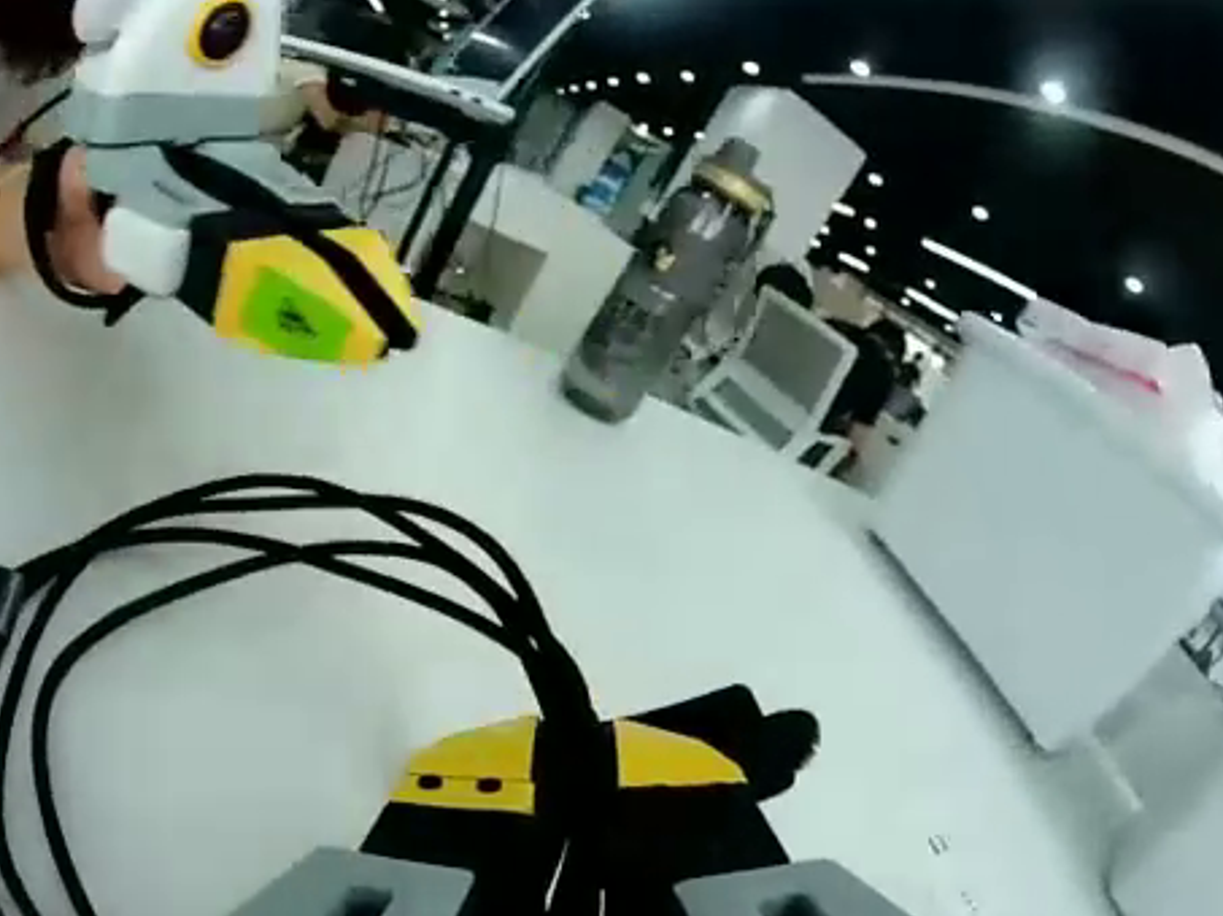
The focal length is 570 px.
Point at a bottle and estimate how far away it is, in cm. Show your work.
Pixel: (714, 217)
Opposite edges: (633, 253), (707, 307)
Apparent span = √((707 − 633)² + (307 − 253)²) = 92 px
Physical span ≈ 6.9 cm
Depth = focal length × physical span ÷ apparent span = 570 × 6.9 ÷ 92 = 42.8 cm
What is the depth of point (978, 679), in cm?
41.7
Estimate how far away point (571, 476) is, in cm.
34.6
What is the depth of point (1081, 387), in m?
0.37
